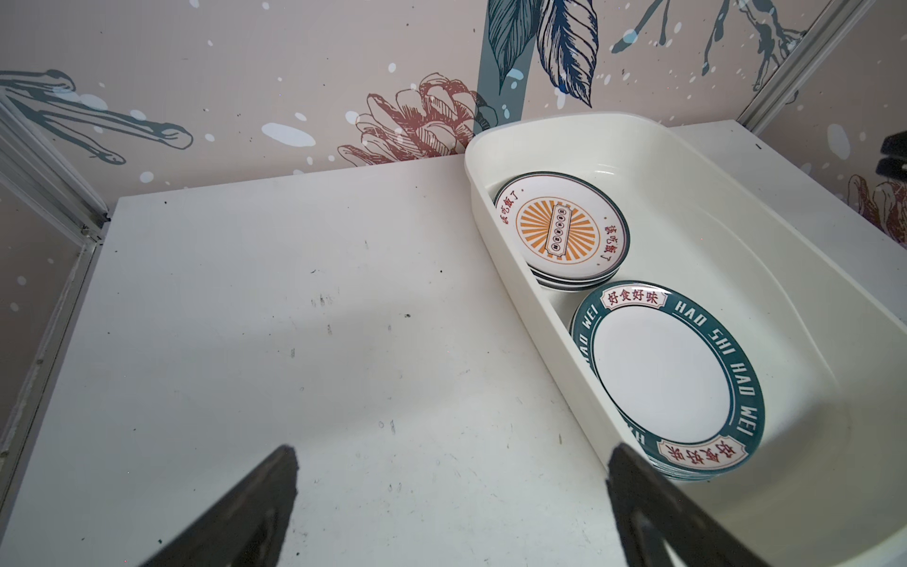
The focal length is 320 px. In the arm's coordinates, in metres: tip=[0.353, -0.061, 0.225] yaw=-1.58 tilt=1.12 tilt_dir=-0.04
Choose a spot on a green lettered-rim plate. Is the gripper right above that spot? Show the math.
Green lettered-rim plate: at (667, 373)
Where the gripper would land: (427, 510)
Gap right in the picture ~ 0.248 m
Gap up in the picture ~ 0.110 m
Picture right, in the arm's axes = (cos(yaw), sin(yaw)) = (cos(-1.58), sin(-1.58)) = (-0.009, -1.000)
Picture up, in the arm's axes = (-sin(yaw), cos(yaw)) = (1.000, -0.009)
Move = gap right * picture right + gap up * picture up = 0.248 * (-0.009, -1.000) + 0.110 * (1.000, -0.009) = (0.108, -0.249) m
Target = tip + move = (0.353, -0.061) + (0.108, -0.249) = (0.461, -0.310) m
Distance to move = sqrt(0.108**2 + (-0.249)**2) = 0.271 m
Lined up (within 0.02 m)? 0.271 >= 0.02, so no
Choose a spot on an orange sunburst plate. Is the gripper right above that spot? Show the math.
Orange sunburst plate: at (559, 230)
Where the gripper would land: (427, 510)
Gap right in the picture ~ 0.163 m
Gap up in the picture ~ 0.287 m
Picture right, in the arm's axes = (cos(yaw), sin(yaw)) = (cos(-1.58), sin(-1.58)) = (-0.009, -1.000)
Picture up, in the arm's axes = (-sin(yaw), cos(yaw)) = (1.000, -0.009)
Move = gap right * picture right + gap up * picture up = 0.163 * (-0.009, -1.000) + 0.287 * (1.000, -0.009) = (0.286, -0.166) m
Target = tip + move = (0.353, -0.061) + (0.286, -0.166) = (0.639, -0.227) m
Distance to move = sqrt(0.286**2 + (-0.166)**2) = 0.331 m
Lined up (within 0.02 m)? 0.331 >= 0.02, so no
